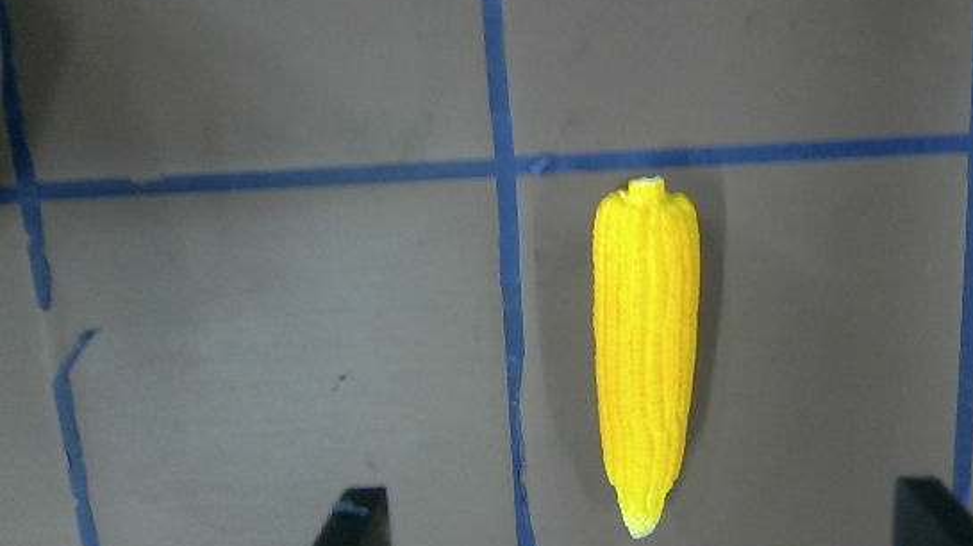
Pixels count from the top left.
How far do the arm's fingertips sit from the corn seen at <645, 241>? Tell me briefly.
About 22.3 centimetres from the corn seen at <645, 241>.
